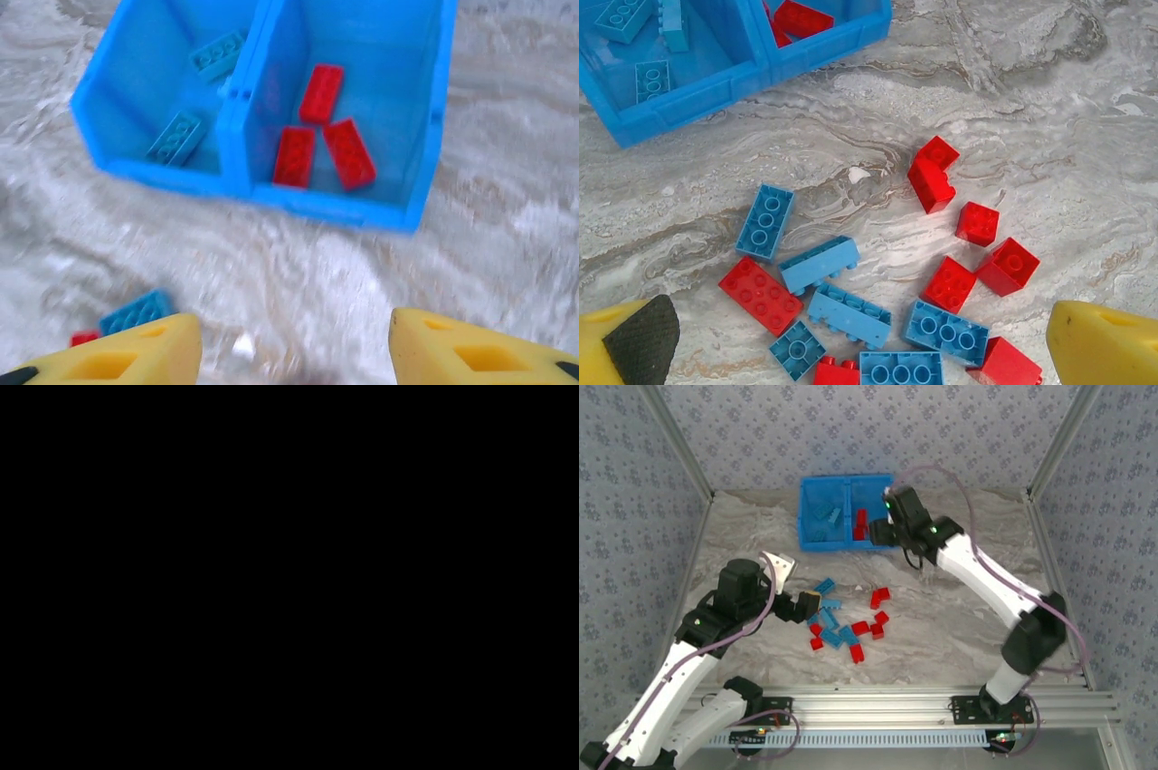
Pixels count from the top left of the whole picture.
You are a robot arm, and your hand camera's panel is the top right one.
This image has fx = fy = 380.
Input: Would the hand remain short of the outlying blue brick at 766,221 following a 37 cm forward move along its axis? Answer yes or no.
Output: No.
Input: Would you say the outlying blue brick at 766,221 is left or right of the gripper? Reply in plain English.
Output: To bring the tool in line with the outlying blue brick at 766,221, nudge it left.
